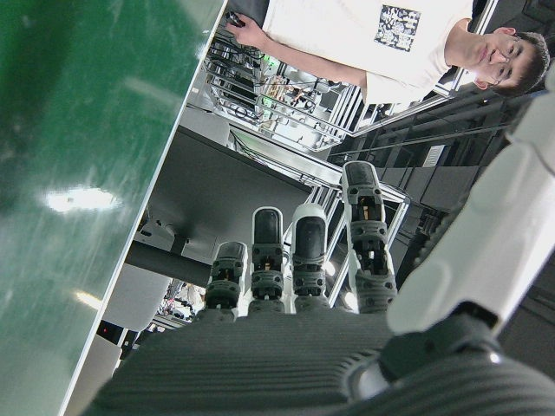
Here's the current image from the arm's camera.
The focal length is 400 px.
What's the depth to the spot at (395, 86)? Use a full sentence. The camera sees the spot at (395, 86) at a depth of 55.9in.
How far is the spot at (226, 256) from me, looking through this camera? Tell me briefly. The camera is separated from the spot at (226, 256) by 8.1in.
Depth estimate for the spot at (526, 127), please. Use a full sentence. From the look of it, the spot at (526, 127) is 3.0in from the camera.
